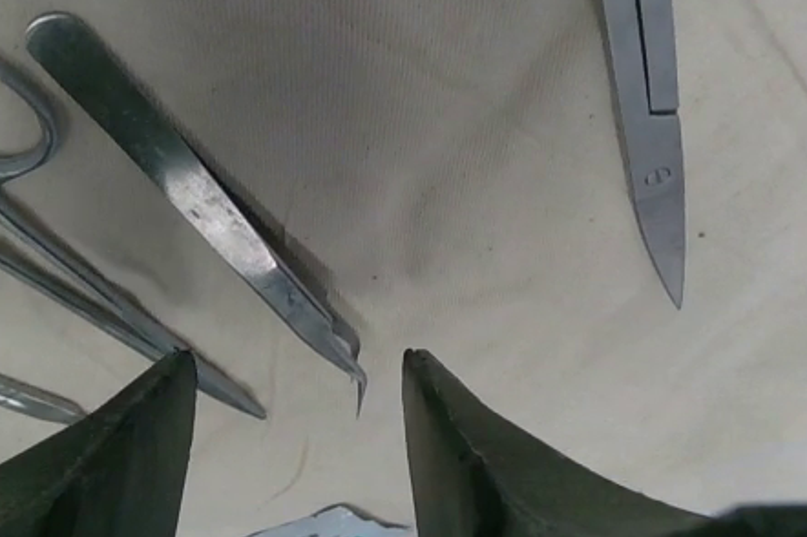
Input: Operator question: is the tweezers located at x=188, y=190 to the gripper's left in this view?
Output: yes
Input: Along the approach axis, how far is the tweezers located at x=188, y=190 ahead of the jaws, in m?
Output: Approx. 0.011 m.
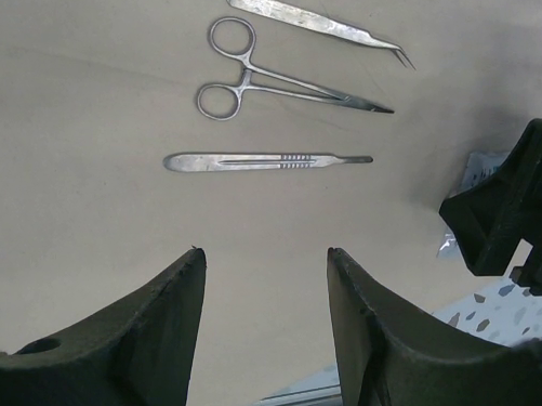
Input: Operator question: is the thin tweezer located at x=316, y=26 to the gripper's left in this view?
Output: no
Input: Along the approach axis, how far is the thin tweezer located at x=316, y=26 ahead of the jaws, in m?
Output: Approx. 0.148 m.
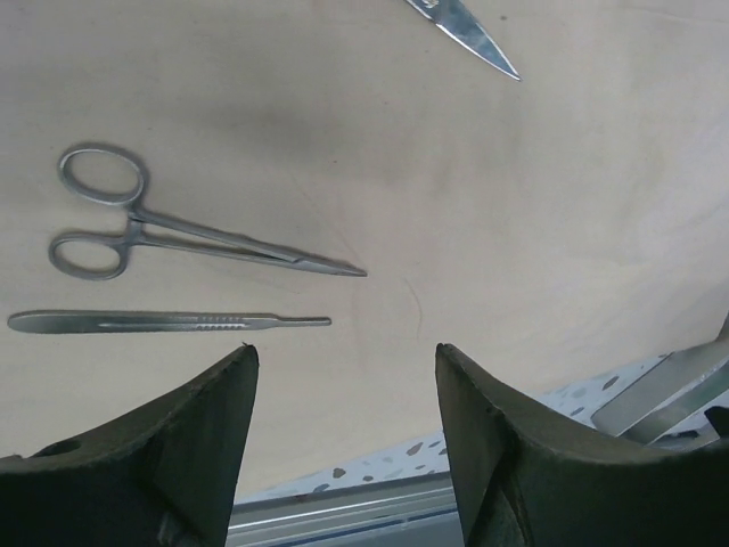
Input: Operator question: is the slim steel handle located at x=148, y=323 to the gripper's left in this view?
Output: yes
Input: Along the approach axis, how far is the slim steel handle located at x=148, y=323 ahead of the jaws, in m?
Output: Approx. 0.036 m.
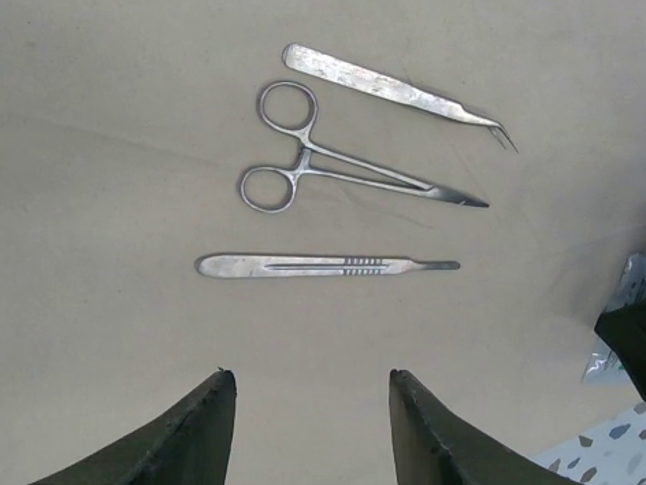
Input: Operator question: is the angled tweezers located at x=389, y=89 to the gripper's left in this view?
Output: no
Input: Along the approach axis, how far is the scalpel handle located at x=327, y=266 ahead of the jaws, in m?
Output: Approx. 0.103 m.
